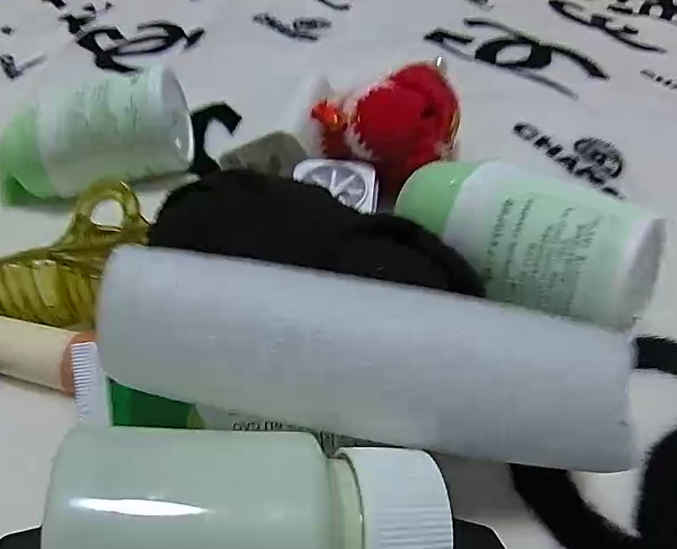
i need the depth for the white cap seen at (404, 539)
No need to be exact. 8 centimetres
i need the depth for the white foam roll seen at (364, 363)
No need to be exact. 9 centimetres
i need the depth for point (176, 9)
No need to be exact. 41 centimetres
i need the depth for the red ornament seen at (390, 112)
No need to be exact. 18 centimetres
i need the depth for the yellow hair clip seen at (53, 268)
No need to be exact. 14 centimetres
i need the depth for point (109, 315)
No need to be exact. 9 centimetres
